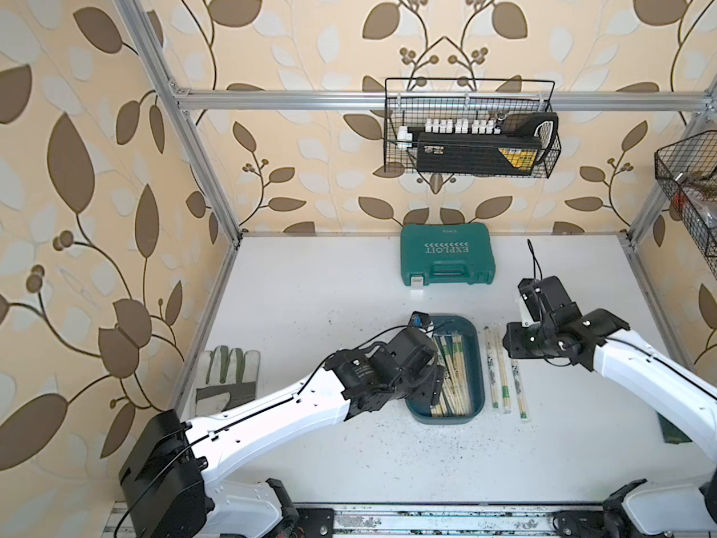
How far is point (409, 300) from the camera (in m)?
1.109
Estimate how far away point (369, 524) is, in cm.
76.8
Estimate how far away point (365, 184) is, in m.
1.130
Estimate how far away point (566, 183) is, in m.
1.126
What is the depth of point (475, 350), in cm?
92.8
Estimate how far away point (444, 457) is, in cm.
84.2
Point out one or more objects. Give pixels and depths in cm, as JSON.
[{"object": "green tool case", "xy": [431, 253], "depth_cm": 111.7}]
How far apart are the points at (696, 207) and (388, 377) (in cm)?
62.3
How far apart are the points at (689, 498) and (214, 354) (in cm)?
91.5
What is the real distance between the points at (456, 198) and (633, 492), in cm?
77.8
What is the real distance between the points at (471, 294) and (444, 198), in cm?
27.9
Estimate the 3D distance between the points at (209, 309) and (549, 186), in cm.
97.5
